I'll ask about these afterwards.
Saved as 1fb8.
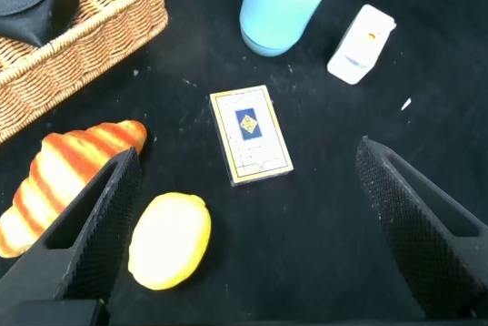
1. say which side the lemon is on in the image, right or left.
Left.
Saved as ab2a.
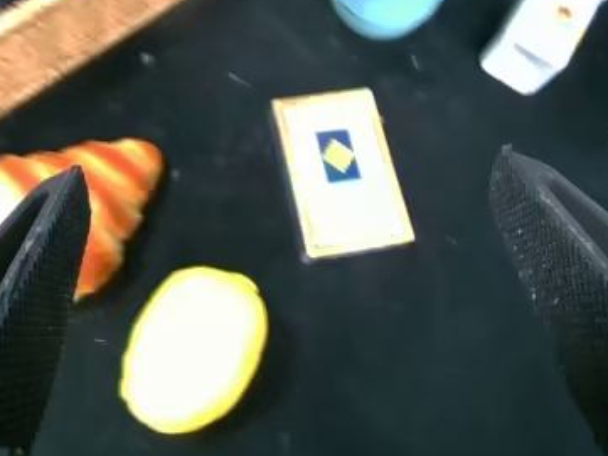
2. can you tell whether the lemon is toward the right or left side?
Left.
